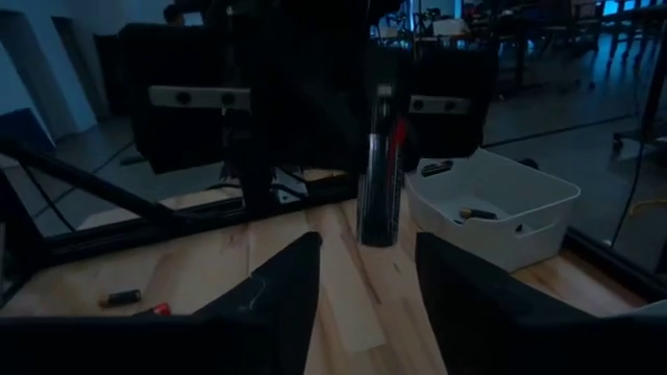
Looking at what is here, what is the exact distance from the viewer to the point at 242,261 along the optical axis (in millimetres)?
474

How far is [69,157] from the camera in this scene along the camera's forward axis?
4015mm

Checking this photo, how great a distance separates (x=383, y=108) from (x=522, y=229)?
312 mm

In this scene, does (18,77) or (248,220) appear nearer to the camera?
(248,220)

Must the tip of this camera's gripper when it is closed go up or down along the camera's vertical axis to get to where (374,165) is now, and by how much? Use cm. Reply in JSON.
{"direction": "up", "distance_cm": 2.6}

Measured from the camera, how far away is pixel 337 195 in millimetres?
595

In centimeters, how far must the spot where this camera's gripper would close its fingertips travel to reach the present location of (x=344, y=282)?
31.0

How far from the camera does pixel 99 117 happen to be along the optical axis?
4.894m

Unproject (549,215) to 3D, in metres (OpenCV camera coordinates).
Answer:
(0.227, 0.028, 0.358)

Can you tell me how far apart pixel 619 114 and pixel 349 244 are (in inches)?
143.17

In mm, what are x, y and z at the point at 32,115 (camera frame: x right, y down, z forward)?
(-3806, -923, 4180)

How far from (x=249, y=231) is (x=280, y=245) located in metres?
0.077

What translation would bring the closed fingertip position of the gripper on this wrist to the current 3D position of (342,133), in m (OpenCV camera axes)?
(-0.009, -0.036, 0.001)

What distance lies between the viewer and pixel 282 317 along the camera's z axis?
0.061 meters

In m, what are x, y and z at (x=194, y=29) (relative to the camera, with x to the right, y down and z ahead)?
(-0.065, -0.073, 0.154)

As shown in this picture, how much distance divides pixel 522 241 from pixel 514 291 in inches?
13.39

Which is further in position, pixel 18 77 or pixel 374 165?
pixel 18 77

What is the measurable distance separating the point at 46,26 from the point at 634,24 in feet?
22.789

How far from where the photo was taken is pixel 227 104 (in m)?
0.162

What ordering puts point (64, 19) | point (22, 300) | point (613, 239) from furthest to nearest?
point (64, 19) → point (613, 239) → point (22, 300)

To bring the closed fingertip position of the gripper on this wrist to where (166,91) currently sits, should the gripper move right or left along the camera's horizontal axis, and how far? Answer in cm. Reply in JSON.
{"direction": "left", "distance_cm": 9.0}

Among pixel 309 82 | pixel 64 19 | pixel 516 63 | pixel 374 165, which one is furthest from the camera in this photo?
pixel 64 19

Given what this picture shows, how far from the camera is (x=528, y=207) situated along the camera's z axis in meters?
0.444

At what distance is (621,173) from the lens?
213.1 cm

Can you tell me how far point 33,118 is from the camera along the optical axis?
164.25 inches

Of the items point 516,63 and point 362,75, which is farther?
point 516,63

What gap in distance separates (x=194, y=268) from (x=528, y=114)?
3.761m
